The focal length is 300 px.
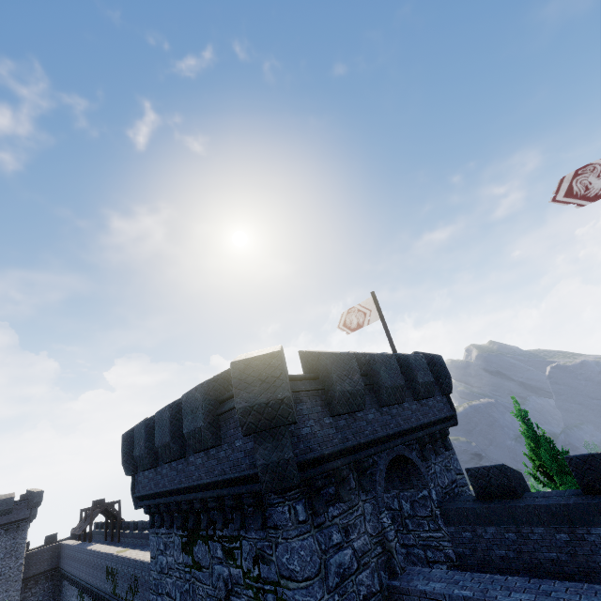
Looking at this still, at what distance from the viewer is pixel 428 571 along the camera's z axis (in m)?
7.95

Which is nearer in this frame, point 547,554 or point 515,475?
point 547,554

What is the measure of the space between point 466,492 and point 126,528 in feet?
131

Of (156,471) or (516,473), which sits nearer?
(516,473)

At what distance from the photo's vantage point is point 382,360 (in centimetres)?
1099

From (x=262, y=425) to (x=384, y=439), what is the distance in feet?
15.5

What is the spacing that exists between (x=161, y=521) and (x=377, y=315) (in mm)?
13261

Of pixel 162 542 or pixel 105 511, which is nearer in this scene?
pixel 162 542

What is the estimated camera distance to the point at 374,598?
24.6 ft

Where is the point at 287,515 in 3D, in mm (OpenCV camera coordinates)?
(-303, 5130, 7184)

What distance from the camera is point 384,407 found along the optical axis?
10617 millimetres

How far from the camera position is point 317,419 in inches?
329

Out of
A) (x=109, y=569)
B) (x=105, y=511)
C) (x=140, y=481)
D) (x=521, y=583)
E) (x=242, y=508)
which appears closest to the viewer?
(x=521, y=583)

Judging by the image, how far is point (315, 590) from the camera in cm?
666

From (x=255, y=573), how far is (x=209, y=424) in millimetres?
3770

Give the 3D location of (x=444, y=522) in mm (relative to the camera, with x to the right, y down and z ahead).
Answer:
(4969, 7656, 10359)

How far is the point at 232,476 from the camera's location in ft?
26.0

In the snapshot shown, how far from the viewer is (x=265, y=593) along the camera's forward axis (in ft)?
23.7

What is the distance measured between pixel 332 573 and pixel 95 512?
42.2 metres

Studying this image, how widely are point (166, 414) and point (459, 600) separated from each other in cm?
946

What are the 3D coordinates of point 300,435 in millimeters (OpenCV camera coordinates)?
(-12, 3460, 7715)

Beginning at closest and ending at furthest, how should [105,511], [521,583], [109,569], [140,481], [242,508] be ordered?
[521,583] → [242,508] → [140,481] → [109,569] → [105,511]

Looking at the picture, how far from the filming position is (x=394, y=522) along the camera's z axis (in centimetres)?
1158
